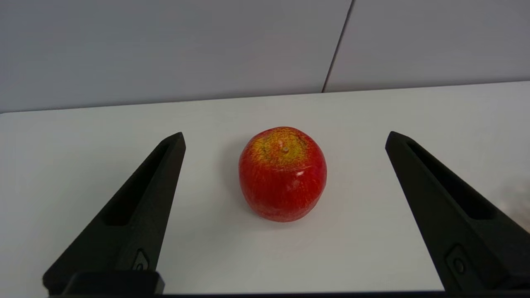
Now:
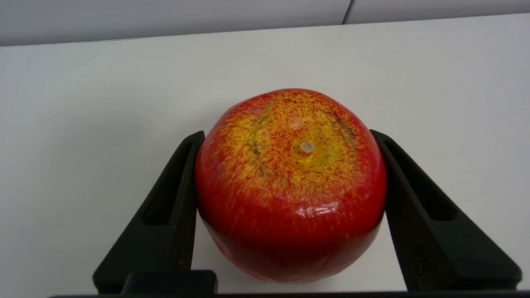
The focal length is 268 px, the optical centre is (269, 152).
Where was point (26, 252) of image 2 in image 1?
hidden
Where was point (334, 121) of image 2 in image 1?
[297, 138]
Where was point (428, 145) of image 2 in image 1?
[366, 161]
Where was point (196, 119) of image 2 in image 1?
[231, 145]
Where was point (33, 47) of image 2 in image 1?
[139, 105]
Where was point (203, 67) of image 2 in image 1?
[235, 116]
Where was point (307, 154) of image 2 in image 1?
[285, 151]
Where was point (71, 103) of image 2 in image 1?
[161, 135]
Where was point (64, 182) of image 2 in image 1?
hidden
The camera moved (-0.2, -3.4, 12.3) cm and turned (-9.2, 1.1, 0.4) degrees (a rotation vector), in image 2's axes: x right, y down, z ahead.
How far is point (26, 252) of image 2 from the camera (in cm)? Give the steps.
In image 1: hidden, so can't triangulate
Depth ≈ 13.5 cm
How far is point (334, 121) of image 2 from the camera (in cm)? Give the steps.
In image 1: (297, 138)
Lens distortion: small
Without the rotation = (297, 138) rotated by (9.2, -1.1, -0.4) degrees = (292, 94)
Shift in x = 292 − 334 = -42 px
Pixels from centre = 292 − 269 = 23 px
Depth = (focal length × move right − pixels from centre × move ahead) / shift = (268 × (-0.2) − 23 × 12.3) / (-42) = (-53.6 − 282.9) / (-42) = -336.5 / (-42) = 8.0 cm
